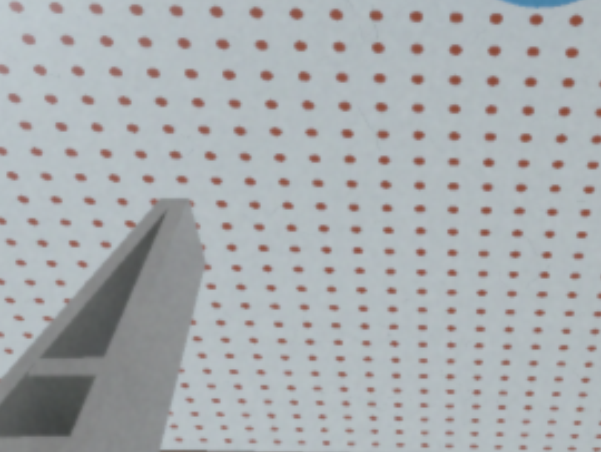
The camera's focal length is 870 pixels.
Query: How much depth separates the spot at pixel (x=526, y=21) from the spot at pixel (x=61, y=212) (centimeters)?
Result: 6.5
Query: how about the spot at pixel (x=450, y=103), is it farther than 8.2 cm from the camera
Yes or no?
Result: yes
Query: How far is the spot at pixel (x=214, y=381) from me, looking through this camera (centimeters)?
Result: 28.3
